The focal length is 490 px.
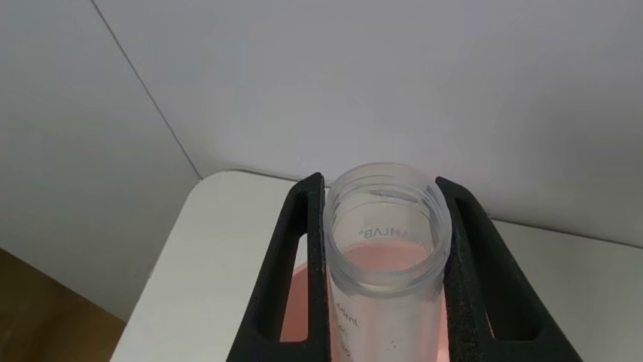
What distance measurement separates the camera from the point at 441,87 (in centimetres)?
23.6

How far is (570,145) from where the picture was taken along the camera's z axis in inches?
9.50

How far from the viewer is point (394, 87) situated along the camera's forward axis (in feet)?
0.80

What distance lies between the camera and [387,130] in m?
0.28

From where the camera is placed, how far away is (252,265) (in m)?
0.33

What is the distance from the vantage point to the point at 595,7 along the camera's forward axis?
0.585 ft

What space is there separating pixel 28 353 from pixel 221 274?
102.9 cm

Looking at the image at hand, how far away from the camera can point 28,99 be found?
0.35 metres

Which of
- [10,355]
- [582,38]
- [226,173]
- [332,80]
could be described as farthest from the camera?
[10,355]

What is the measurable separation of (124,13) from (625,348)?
13.00 inches

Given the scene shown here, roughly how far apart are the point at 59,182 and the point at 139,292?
350mm

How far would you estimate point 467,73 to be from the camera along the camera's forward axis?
223 millimetres

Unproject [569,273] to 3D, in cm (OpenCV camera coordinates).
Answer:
(15.6, 5.8, 29.5)

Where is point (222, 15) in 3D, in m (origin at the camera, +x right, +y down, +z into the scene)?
(-0.047, -0.078, 0.237)

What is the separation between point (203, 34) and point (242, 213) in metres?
0.14

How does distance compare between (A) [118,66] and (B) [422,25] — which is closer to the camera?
(B) [422,25]

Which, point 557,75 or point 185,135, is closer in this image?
point 557,75

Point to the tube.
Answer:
[387,242]
